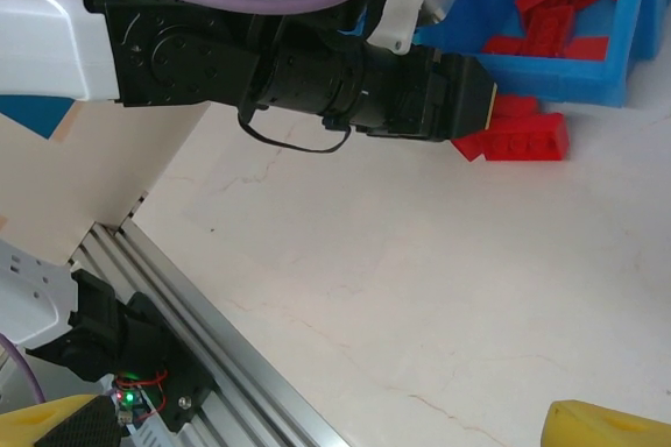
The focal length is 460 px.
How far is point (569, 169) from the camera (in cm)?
36.2
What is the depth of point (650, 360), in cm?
28.9
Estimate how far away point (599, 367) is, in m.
0.303
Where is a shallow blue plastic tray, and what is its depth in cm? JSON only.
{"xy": [482, 13], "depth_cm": 41.6}
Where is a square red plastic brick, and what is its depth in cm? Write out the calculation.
Location: (531, 137)
Edges: (479, 136), (567, 136)
Span in the image = 567 − 479 = 88 px
Real span ≈ 6.6 cm
Depth = focal length × real span ÷ span in the image = 460 × 6.6 ÷ 88 = 34.5 cm
